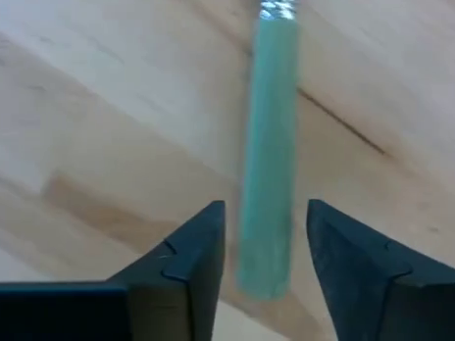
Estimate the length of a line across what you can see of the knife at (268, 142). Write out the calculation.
Real span ≈ 1.7 cm
Endpoints: (247, 142), (294, 144)
Span in the image = √((294 − 247)² + (144 − 142)²) = 47 px
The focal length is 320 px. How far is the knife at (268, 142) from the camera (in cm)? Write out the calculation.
Distance from the camera = focal length × real span / span in the image = 320 × 1.7 / 47 = 11.6 cm
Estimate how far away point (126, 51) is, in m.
0.115
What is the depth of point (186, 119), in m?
0.120
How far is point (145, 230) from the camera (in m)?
0.130
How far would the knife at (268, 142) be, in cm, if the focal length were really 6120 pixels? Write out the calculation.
Distance from the camera = focal length × real span / span in the image = 6120 × 1.7 / 47 = 221.4 cm
